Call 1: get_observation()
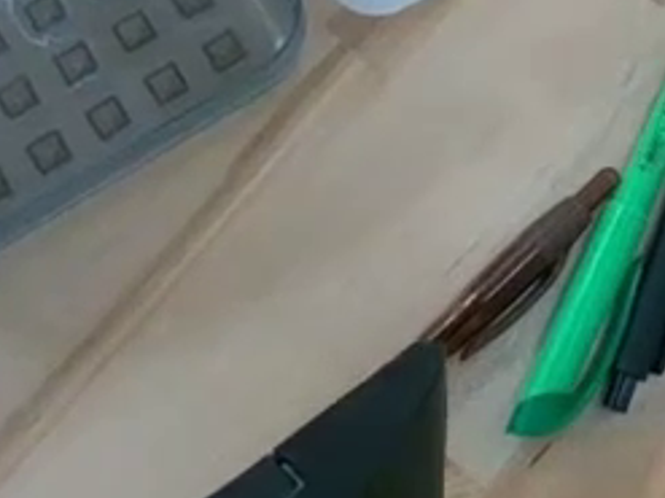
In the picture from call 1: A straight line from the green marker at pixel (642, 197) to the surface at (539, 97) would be 39 millimetres long.
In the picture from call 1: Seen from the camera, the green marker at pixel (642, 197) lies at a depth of 215 millimetres.
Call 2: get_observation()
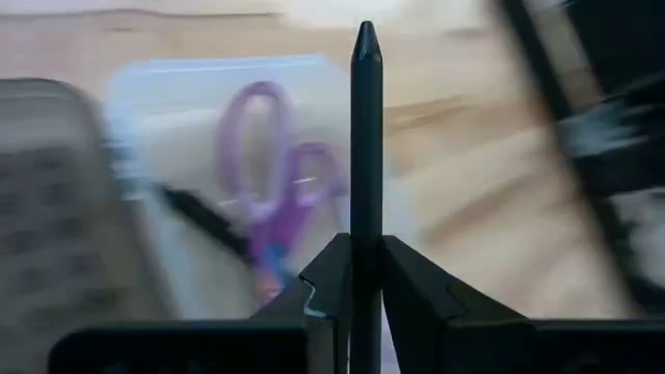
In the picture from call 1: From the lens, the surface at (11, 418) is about 235 millimetres away.
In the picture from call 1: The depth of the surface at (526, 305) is 220 millimetres.
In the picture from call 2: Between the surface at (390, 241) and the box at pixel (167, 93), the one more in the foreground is the surface at (390, 241).
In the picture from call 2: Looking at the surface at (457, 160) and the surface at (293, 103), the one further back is the surface at (457, 160).
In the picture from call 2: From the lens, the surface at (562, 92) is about 465 millimetres away.
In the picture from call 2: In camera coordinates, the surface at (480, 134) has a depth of 362 millimetres.
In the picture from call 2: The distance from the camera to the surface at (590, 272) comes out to 419 millimetres.
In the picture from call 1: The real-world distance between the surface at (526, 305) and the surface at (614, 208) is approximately 34 millimetres.
